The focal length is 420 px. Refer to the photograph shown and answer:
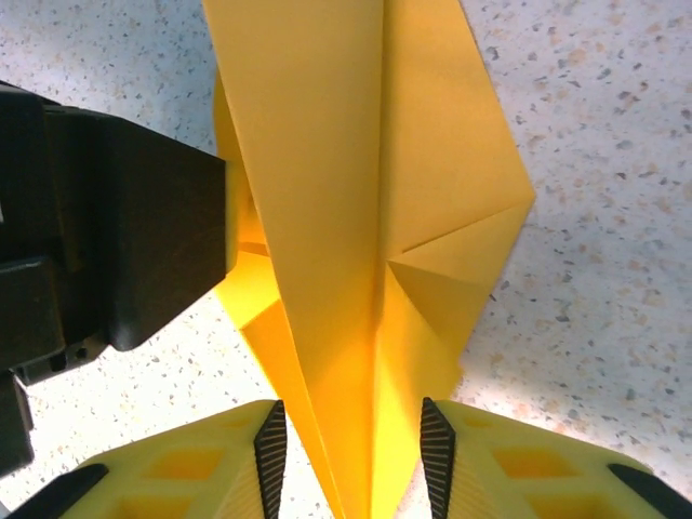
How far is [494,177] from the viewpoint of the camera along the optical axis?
12.7cm

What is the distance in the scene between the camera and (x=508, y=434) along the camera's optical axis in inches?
2.80

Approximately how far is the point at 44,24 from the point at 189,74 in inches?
4.14

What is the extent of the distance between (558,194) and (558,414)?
64 millimetres

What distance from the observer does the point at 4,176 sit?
6.7 cm

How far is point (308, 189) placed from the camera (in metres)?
0.12

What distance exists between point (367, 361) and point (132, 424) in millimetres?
128

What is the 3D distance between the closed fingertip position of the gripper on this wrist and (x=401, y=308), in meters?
0.05

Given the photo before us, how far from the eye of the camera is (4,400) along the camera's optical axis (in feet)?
0.24

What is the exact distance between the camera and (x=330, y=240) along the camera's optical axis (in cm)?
12.3

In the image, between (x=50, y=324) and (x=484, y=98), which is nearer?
(x=50, y=324)

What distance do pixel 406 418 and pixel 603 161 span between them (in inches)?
3.78

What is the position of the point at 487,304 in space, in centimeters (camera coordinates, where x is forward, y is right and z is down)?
(13.0, 4.3, 1.2)

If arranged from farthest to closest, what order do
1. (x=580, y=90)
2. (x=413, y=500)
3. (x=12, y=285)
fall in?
(x=413, y=500) > (x=580, y=90) > (x=12, y=285)

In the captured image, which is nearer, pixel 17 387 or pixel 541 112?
pixel 17 387

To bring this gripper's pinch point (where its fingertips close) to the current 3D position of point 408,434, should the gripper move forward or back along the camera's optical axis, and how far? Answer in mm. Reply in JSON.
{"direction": "forward", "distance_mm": 42}

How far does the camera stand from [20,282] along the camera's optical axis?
6.9 cm

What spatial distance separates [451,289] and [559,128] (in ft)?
0.18

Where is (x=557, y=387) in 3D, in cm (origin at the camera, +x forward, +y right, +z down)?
(12.3, 6.1, 3.6)

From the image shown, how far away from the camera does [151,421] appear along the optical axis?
19.0 centimetres

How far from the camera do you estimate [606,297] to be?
0.12 m

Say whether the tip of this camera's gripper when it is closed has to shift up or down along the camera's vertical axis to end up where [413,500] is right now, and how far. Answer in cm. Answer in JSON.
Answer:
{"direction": "down", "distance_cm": 4.5}

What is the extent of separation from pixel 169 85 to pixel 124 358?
0.410 feet

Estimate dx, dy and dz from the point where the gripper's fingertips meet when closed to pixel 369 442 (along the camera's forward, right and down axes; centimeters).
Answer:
(4.8, 0.6, 2.5)

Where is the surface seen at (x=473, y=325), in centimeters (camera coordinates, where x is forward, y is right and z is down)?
(13.2, 3.9, 1.9)

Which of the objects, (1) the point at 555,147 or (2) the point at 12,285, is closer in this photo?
(2) the point at 12,285

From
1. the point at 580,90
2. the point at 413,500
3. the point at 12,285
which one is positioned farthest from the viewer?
the point at 413,500
